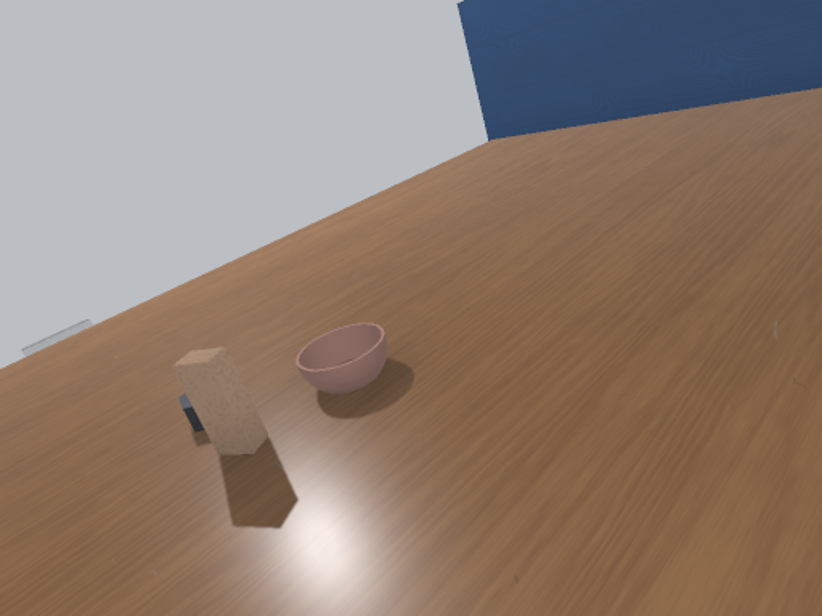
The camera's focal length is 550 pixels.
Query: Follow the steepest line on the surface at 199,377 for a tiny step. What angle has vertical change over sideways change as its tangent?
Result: roughly 90°
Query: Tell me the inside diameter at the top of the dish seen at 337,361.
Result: roughly 6 cm
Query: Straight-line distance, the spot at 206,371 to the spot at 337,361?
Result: roughly 12 cm
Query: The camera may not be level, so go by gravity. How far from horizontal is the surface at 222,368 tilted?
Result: roughly 90°
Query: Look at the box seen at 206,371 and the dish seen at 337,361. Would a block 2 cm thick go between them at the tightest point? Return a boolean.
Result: true
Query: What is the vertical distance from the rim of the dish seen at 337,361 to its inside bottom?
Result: roughly 2 cm
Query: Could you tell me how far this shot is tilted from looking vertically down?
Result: roughly 68°
